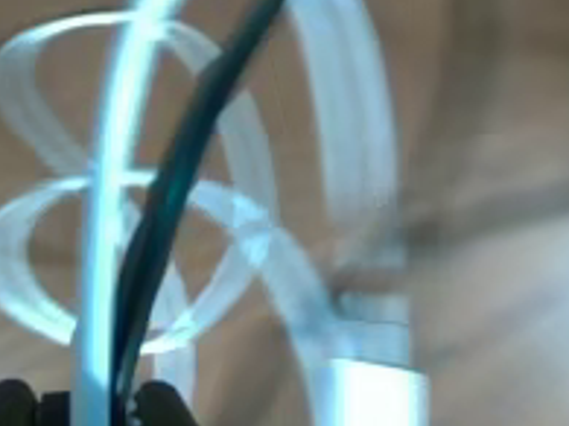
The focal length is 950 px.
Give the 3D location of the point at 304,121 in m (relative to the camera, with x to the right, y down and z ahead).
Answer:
(0.006, -0.035, 0.366)

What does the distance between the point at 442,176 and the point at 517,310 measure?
0.229ft

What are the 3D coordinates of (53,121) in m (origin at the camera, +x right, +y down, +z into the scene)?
(-0.074, -0.029, 0.297)

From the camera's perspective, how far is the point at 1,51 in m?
0.286

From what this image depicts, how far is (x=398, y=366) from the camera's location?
39.1 centimetres

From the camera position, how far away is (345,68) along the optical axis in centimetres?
38.1

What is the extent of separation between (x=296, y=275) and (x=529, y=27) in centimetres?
17.9

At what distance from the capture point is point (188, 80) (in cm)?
33.2

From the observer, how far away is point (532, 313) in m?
0.444

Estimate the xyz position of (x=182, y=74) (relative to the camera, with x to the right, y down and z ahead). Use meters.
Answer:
(-0.036, -0.049, 0.331)

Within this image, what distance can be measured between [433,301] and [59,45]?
189mm

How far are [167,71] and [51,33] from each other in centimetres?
4.6

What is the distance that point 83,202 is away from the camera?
0.304 meters

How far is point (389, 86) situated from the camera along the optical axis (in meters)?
0.396

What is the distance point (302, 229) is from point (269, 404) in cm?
6.4

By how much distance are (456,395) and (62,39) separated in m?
0.217

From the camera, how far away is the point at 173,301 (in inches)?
12.74

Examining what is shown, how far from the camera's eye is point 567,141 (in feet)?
1.533
